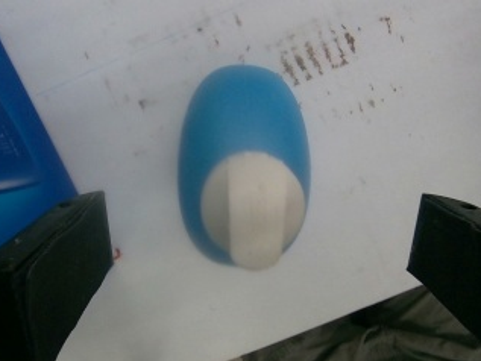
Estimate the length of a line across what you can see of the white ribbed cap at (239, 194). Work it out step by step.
Actual span ≈ 3.2 cm
Opposite edges: (213, 168), (287, 242)
Apparent span = sqrt((287 - 213)^2 + (242 - 168)^2) = 105 px
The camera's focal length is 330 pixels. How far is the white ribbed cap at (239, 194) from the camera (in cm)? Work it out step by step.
Depth = focal length * actual span / apparent span = 330 * 3.2 / 105 = 10.1 cm
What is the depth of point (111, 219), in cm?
29.4
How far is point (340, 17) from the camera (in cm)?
26.9
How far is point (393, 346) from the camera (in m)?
0.449
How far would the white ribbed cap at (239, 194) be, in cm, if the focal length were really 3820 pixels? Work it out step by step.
Depth = focal length * actual span / apparent span = 3820 * 3.2 / 105 = 116.4 cm
